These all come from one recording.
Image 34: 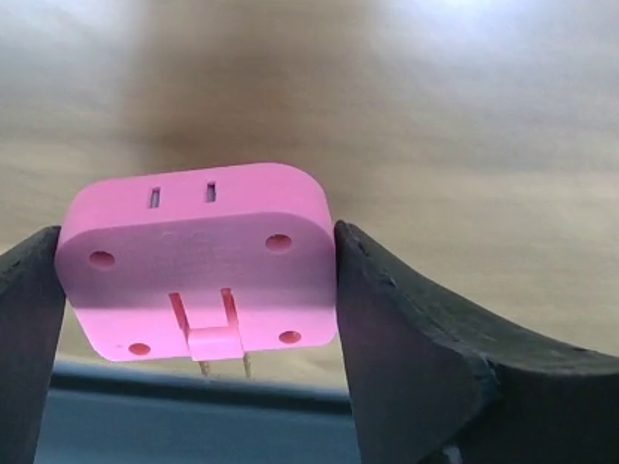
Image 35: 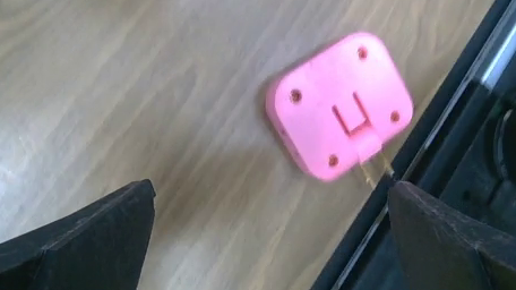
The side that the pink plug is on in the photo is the right.
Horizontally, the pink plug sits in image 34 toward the left.
